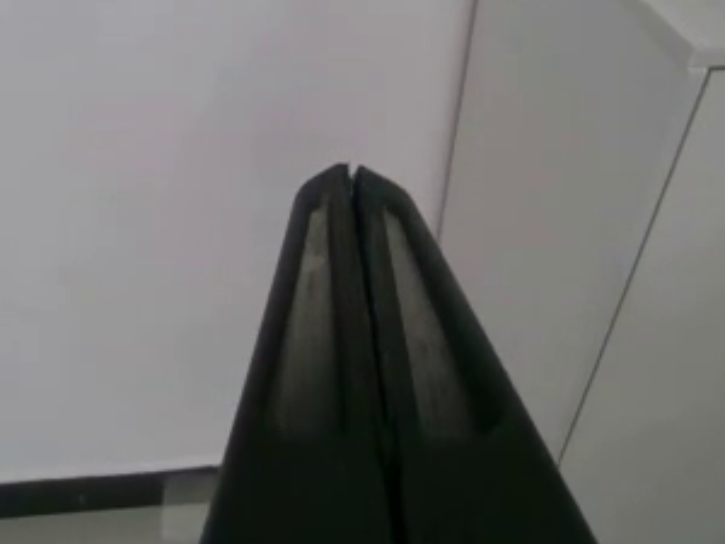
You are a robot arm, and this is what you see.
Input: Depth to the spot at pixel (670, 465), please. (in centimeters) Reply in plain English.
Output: 61.5 cm, roughly.
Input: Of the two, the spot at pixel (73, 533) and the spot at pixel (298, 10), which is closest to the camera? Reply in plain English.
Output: The spot at pixel (298, 10) is closer.
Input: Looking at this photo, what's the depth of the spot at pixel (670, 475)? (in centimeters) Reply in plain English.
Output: Approximately 62.8 cm.
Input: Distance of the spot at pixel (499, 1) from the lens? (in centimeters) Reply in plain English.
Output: Looks like 58.8 cm.
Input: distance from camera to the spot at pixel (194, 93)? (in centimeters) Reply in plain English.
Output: Approximately 65.6 cm.
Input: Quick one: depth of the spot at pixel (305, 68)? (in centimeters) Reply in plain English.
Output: 66.0 cm, roughly.
